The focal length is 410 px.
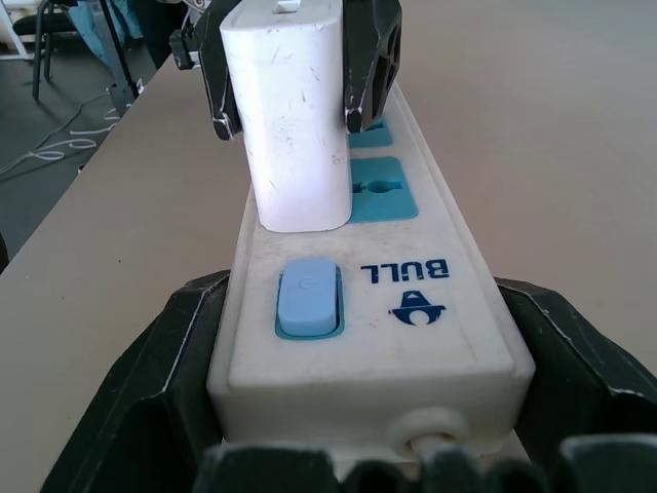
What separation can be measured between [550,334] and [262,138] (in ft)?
0.209

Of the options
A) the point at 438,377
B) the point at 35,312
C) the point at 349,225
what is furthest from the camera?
the point at 35,312

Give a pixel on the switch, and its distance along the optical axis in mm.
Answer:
(306, 298), 74 mm

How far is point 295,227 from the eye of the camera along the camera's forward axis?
0.093 meters

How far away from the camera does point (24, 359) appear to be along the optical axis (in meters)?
0.122

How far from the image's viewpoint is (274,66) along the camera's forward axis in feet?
0.244

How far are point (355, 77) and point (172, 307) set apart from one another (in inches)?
2.23

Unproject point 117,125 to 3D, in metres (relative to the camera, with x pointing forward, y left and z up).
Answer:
(0.250, 0.128, 0.075)

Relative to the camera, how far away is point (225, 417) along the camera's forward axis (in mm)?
67

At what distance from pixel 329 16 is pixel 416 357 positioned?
2.47 inches

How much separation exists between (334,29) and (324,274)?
0.045 meters

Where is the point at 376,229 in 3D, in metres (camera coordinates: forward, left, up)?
(0.093, -0.012, 0.004)

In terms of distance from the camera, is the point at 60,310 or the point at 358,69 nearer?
the point at 358,69

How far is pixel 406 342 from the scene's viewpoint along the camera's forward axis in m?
0.070

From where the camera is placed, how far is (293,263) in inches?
3.17

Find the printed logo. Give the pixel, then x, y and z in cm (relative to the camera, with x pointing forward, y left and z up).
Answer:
[416,306], at (7.5, -1.7, -1.1)

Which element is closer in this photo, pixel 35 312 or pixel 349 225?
pixel 349 225

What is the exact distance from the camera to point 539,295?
0.248ft

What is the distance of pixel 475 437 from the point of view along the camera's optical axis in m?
0.074
